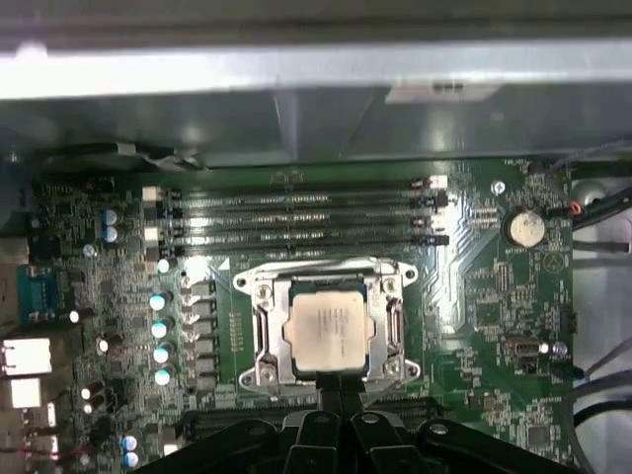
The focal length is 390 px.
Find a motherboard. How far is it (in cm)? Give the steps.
Pixel: (185, 298)
Opposite edges: (18, 322), (571, 309)
Apparent size = √((571 − 18)² + (322 − 309)²) = 553 px
Physical size ≈ 30.9 cm
Depth = focal length × physical size / apparent size = 390 × 30.9 / 553 = 21.8 cm
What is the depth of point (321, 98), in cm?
11.3
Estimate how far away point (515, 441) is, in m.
0.232
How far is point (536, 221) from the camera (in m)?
0.218
